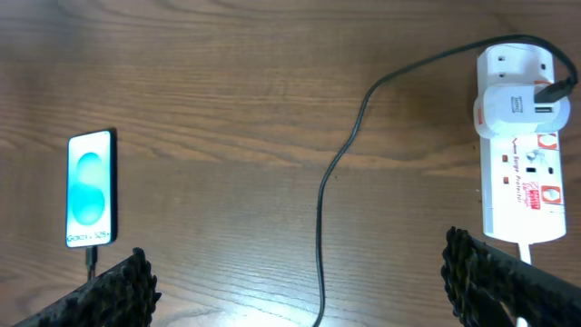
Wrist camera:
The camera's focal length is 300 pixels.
> I'd like the real length of the phone, please. Report lengths in millimeters.
155mm
> Seen from the camera, which is farther off, the white power strip or the phone?
The phone
